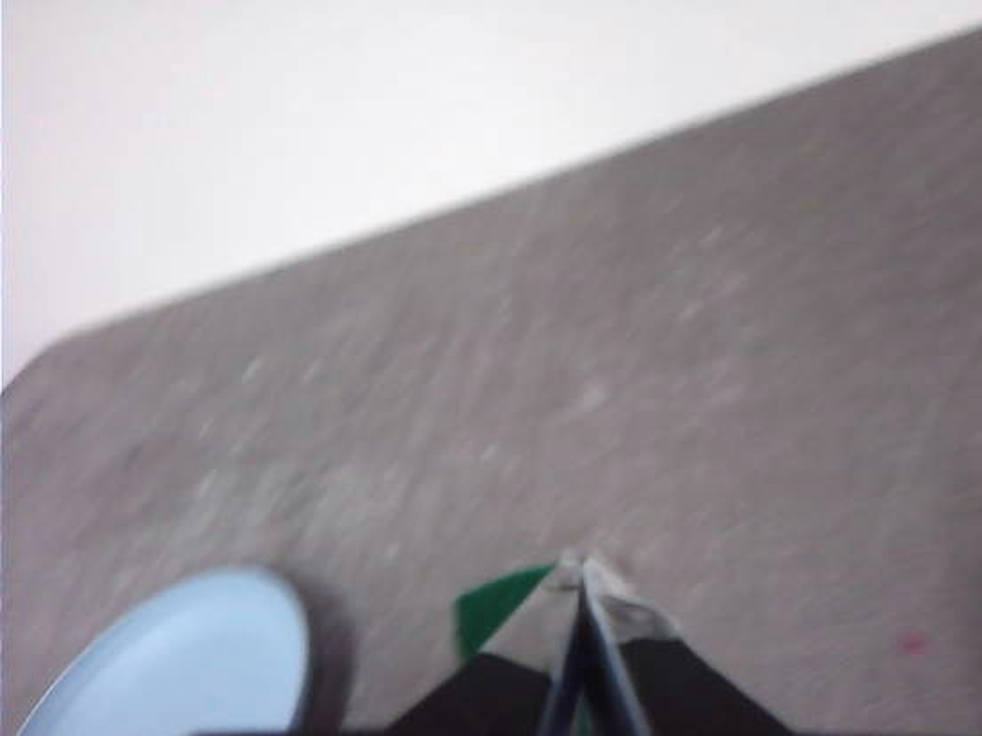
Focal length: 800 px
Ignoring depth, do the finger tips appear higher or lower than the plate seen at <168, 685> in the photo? higher
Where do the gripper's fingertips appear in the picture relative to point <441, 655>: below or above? above
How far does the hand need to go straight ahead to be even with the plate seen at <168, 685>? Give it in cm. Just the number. 26.1
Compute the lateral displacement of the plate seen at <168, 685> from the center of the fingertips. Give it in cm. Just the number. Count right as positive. -23.7
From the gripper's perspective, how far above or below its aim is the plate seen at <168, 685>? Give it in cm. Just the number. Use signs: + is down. 23.4
